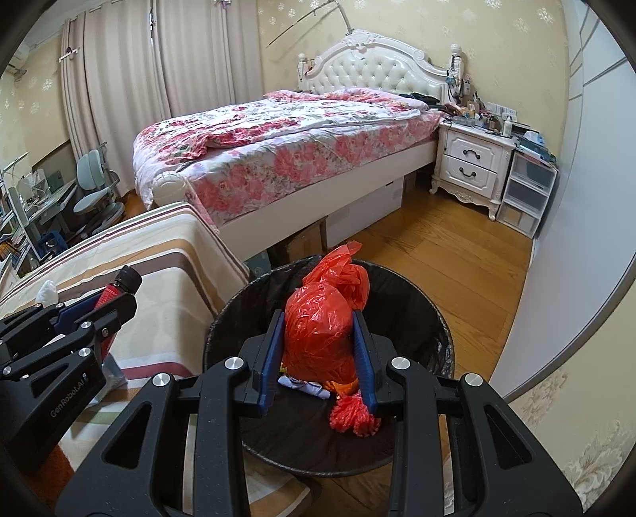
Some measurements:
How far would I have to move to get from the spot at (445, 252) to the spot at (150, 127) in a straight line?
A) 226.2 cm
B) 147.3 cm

A

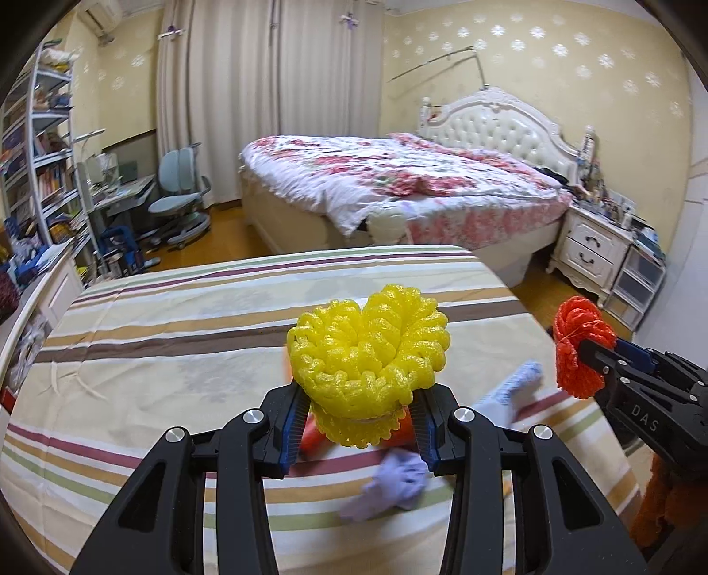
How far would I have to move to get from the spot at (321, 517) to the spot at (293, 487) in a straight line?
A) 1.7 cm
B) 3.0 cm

B

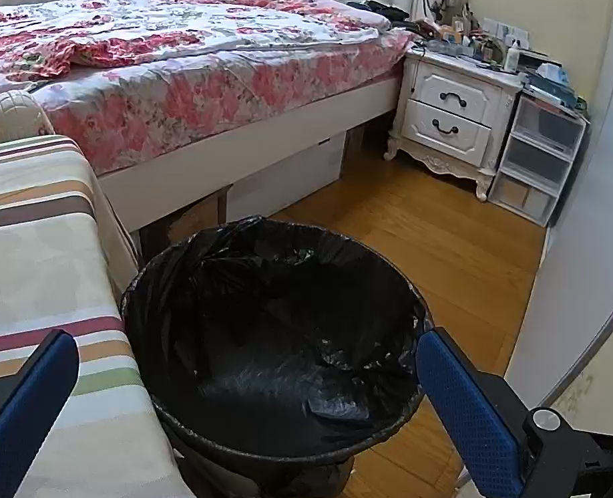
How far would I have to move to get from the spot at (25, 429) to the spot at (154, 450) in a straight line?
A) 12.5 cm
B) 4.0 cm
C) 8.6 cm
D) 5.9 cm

A

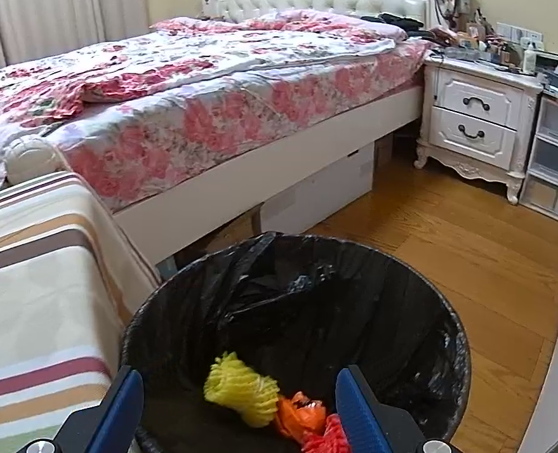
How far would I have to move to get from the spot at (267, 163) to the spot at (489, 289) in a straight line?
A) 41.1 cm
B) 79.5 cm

B

